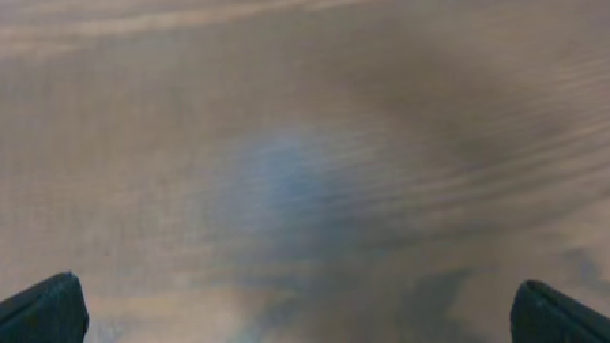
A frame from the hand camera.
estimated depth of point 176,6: 293 millimeters.
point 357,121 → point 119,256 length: 144 millimeters.
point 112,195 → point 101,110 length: 58 millimeters.
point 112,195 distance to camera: 235 millimeters.
